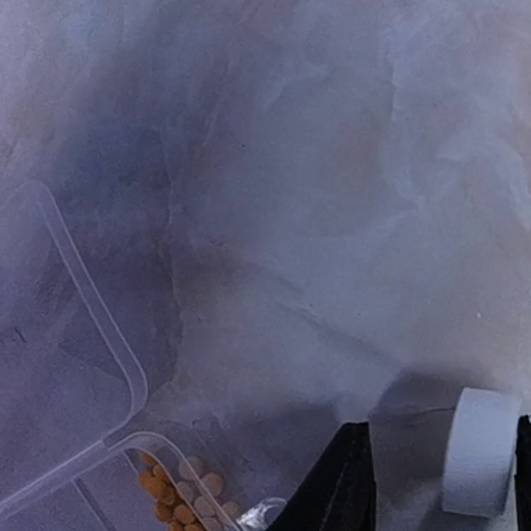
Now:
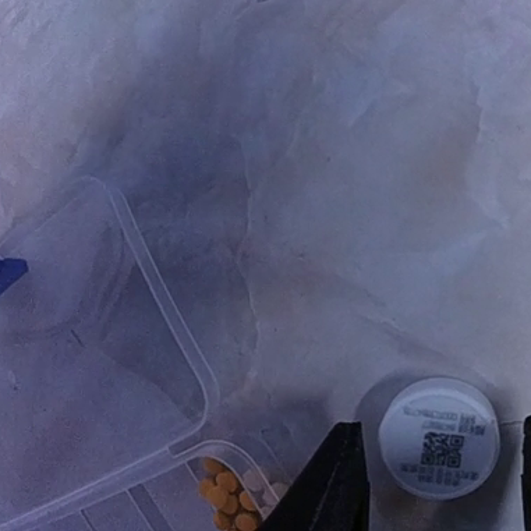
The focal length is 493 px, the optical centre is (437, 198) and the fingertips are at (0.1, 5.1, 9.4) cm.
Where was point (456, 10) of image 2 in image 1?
out of view
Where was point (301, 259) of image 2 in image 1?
[220, 249]
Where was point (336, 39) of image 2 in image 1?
[252, 25]
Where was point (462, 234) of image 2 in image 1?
[377, 217]
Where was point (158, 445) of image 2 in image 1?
[95, 437]
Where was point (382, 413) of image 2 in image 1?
[304, 399]
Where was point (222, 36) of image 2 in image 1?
[144, 28]
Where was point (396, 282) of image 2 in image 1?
[313, 268]
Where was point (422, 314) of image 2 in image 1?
[340, 300]
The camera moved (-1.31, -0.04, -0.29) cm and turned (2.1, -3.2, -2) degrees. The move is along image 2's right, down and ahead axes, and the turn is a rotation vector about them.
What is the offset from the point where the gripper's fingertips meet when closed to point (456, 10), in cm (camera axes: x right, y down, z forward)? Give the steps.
In image 1: out of view, so can't triangulate
Depth: about 12.1 cm
Right of the camera: about 0.5 cm
Down from the camera: about -4.9 cm
From the fingertips = (right, down, depth) - fingertips = (0.5, -4.9, 12.1) - (0.1, 5.1, 9.4) = (0.4, -10.0, 2.7) cm
Would closing now pinch that exact spot? no
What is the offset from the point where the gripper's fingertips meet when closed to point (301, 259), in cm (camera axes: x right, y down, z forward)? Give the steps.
In image 1: (220, 249)
Lens distortion: too large to triangulate
Depth: about 11.1 cm
Right of the camera = (x - centre x) * depth / focal length = (301 - 437) * 11.1 / 493 = -3.1 cm
Down from the camera = (y - centre y) * depth / focal length = (259 - 198) * 11.1 / 493 = 1.4 cm
From the fingertips = (right, down, depth) - fingertips = (-3.1, 1.4, 11.1) - (0.1, 5.1, 9.4) = (-3.2, -3.7, 1.7) cm
Would closing now pinch that exact spot? no
